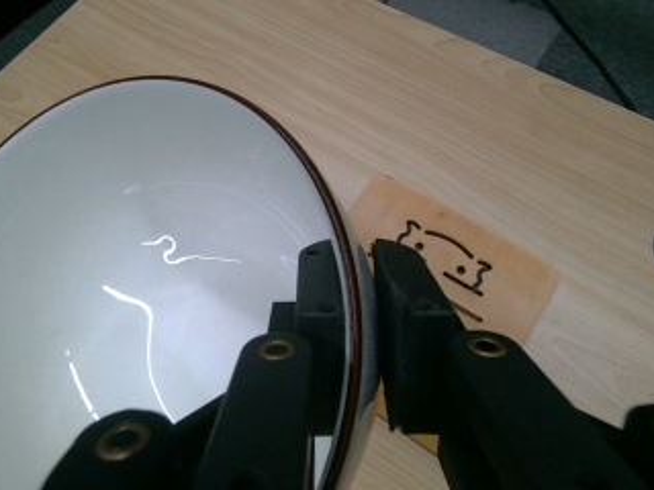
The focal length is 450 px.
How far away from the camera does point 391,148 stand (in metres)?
0.336

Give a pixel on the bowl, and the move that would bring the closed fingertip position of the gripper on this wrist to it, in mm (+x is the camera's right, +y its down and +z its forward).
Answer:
(90, 297), offset (-101, 14, 63)

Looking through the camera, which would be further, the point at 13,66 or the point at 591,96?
the point at 13,66

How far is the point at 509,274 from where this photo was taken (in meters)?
0.293

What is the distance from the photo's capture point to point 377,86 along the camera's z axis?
0.356 metres

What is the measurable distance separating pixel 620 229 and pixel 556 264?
0.169 ft

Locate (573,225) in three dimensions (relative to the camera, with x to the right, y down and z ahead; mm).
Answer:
(168, -13, 305)

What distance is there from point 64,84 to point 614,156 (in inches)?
17.54

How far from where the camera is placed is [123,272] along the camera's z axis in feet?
0.580

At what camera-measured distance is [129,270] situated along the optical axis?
0.177 m

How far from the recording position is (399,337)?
7.8cm

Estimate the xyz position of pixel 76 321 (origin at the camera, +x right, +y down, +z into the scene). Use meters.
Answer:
(-0.099, 0.030, 0.174)

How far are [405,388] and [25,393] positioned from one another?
155 millimetres

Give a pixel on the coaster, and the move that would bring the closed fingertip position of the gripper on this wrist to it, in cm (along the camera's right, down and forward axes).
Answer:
(491, 284), offset (10.0, 2.0, 17.9)

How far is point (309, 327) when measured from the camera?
3.03 inches

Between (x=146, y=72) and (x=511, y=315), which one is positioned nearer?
(x=511, y=315)

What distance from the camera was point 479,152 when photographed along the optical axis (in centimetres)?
33.0

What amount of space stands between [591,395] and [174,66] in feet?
1.294

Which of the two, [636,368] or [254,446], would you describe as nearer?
[254,446]
